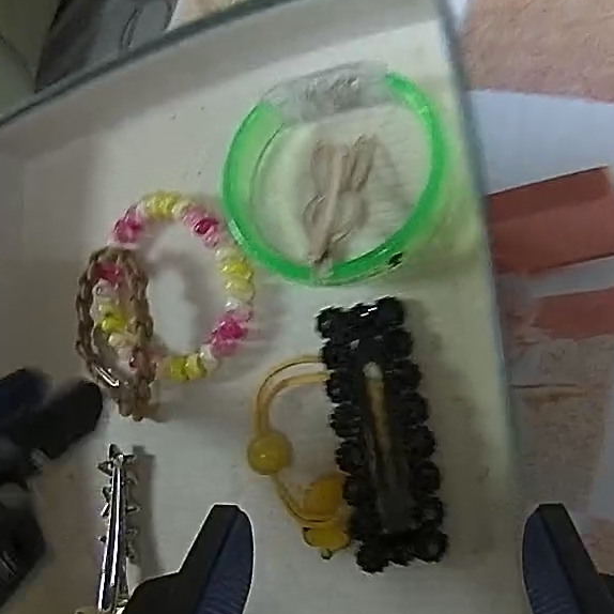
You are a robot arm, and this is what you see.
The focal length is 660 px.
Prompt: How long is it, the black beaded hair clip @ <393, 478>?
Response: approx. 0.080 m

Prompt: To pick up the black beaded hair clip @ <393, 478>, how wide is it across?
Response: approx. 0.027 m

Prompt: Can you tell how far the black beaded hair clip @ <393, 478> is from the camera?
Response: approx. 0.191 m

